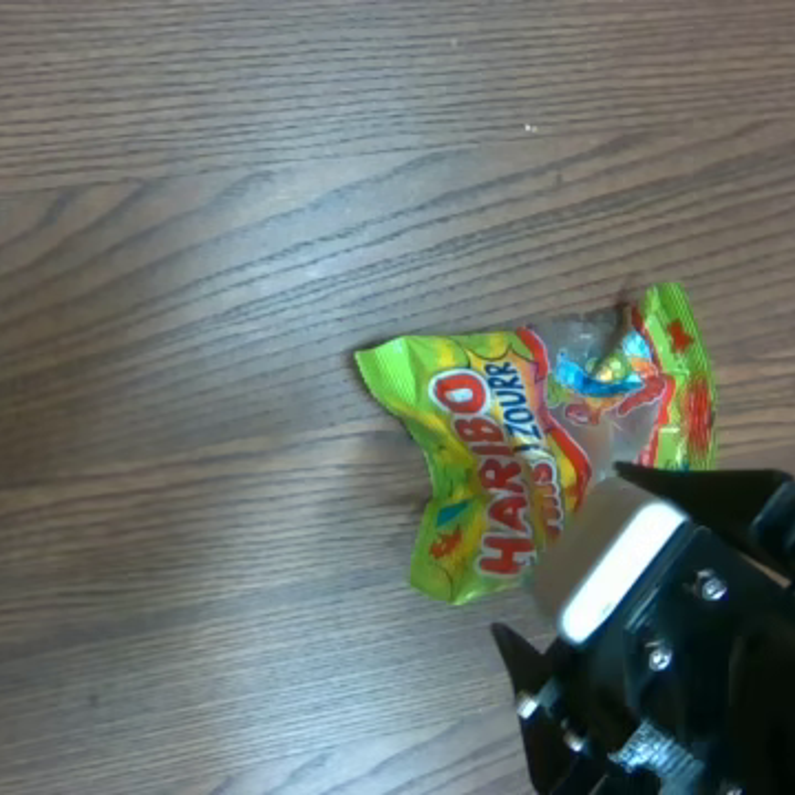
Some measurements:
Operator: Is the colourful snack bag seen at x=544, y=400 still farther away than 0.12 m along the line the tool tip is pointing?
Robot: yes
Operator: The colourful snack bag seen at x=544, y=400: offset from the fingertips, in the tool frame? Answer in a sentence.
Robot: You'd move 0.088 m to the right, 0.067 m down and 0.213 m forward.
